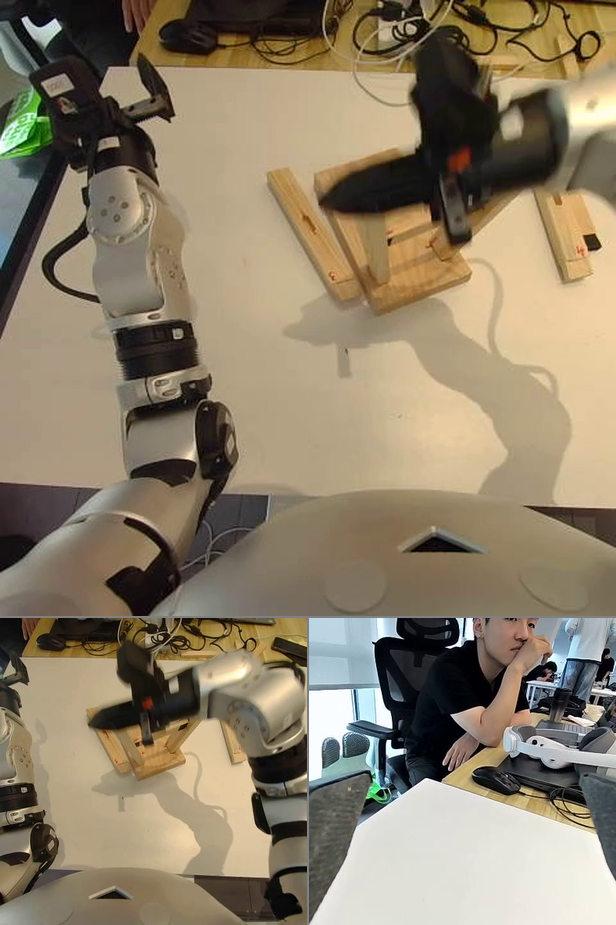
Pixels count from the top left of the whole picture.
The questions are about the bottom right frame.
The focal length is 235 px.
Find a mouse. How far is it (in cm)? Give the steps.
Pixel: (496, 779)
Edge pixels: (473, 770), (520, 788)
Span in the image = √((520 - 473)² + (788 - 770)²) = 50 px
True span ≈ 10.6 cm
Depth = focal length × true span / span in the image = 235 × 10.6 / 50 = 49.8 cm
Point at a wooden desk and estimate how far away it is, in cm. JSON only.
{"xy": [528, 801], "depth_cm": 46.3}
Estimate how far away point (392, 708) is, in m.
1.08
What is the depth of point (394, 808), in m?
0.38
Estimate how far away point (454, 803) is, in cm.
41.2
